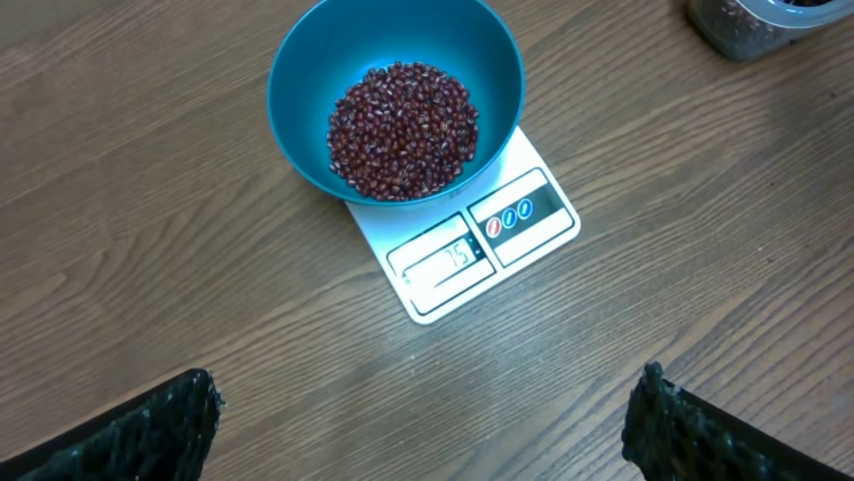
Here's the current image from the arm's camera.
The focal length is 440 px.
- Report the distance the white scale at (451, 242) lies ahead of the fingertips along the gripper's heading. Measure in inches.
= 9.1
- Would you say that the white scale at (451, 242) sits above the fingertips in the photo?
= yes
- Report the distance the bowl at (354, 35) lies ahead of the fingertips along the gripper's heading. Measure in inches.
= 11.5
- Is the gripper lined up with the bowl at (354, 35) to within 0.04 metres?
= no
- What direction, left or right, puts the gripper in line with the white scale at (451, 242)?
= right
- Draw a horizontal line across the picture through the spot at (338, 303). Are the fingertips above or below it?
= below
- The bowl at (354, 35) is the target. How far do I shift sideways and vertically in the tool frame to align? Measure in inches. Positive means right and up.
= -2.2, 2.7
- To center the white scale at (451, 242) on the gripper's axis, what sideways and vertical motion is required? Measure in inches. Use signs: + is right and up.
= 0.7, -3.0
